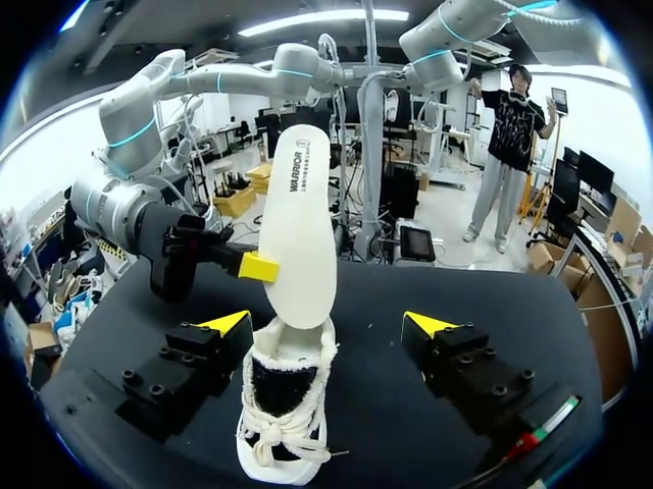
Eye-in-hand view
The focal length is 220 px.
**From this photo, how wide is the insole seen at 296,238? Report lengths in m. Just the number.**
0.079

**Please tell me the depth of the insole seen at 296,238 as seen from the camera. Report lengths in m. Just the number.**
0.229

